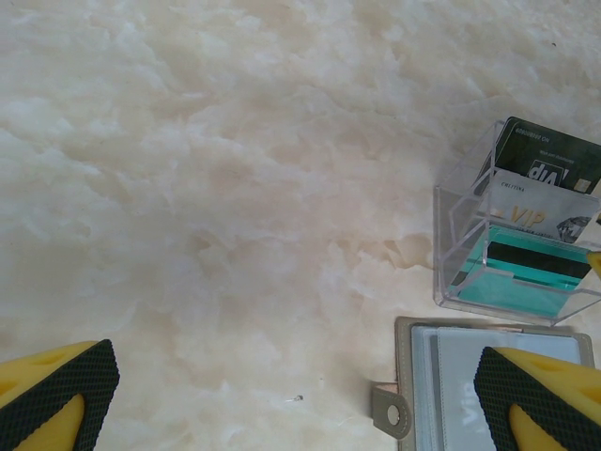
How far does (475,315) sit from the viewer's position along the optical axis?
268 millimetres

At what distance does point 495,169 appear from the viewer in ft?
0.78

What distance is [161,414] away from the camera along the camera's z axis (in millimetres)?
196

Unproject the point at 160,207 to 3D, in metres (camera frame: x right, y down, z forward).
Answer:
(-0.083, -0.013, 0.229)

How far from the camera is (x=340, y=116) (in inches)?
11.35

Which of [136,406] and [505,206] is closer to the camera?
[136,406]

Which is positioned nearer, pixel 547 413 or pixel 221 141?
pixel 547 413

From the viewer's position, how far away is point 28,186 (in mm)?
212

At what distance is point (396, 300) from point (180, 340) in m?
0.14

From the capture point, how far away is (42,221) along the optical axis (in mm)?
208

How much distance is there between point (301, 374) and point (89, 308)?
0.415ft

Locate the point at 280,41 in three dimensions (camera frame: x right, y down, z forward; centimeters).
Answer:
(-1.1, -15.0, 29.4)

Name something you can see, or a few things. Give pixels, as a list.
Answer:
- clear box [453,221]

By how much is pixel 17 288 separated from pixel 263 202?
14.7 cm

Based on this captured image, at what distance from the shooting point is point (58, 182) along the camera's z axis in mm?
217

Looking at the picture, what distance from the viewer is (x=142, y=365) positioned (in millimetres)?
200

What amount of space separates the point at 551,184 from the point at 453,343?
0.14m

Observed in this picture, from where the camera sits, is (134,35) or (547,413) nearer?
(547,413)
